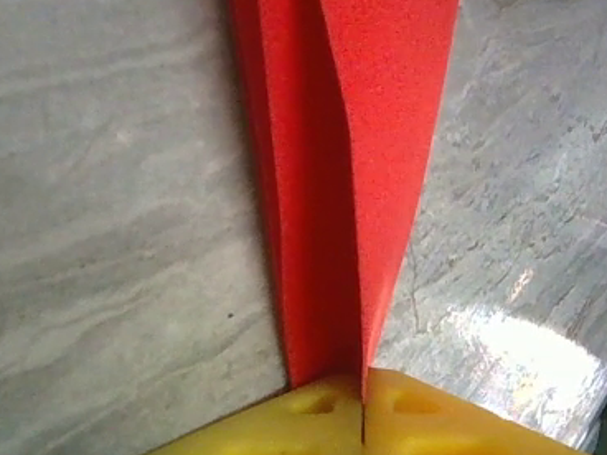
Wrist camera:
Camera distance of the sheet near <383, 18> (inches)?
2.8in
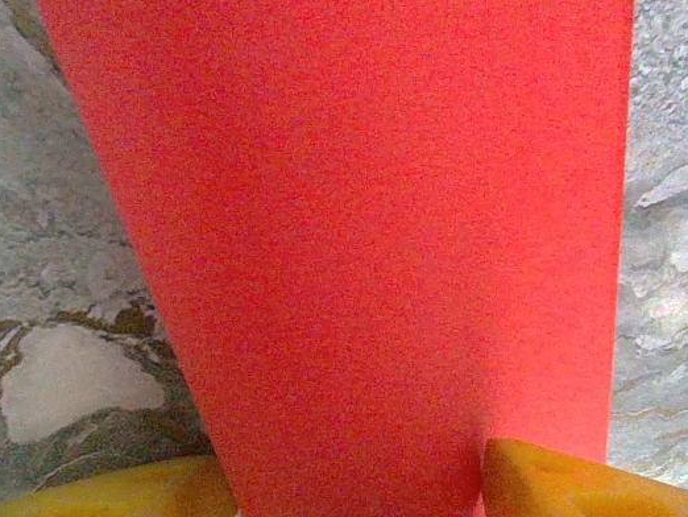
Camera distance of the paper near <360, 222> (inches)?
3.0in
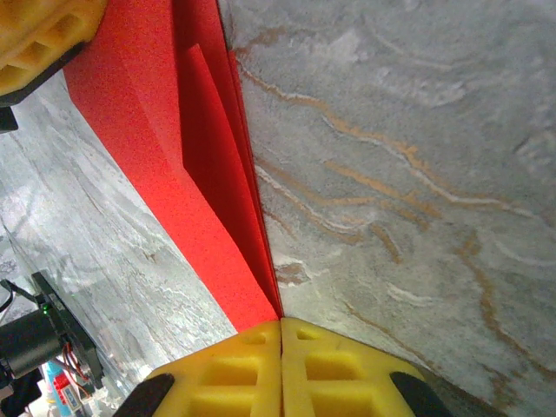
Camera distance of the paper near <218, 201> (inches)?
3.8in
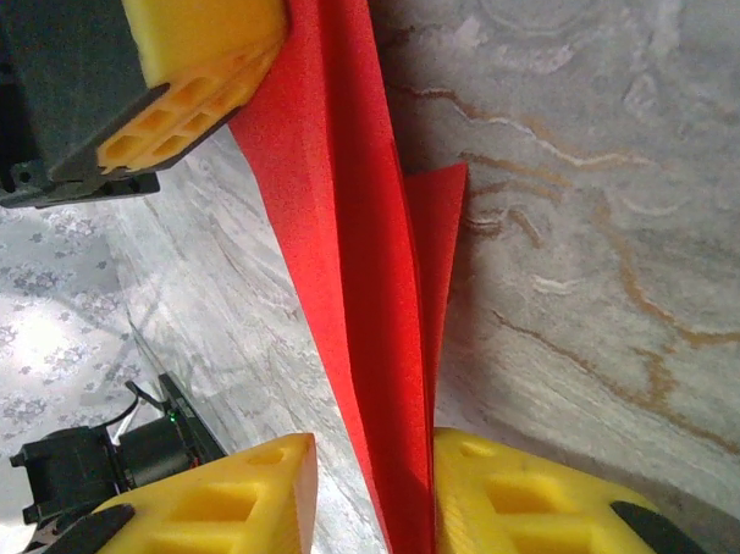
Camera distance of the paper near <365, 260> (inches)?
3.7in
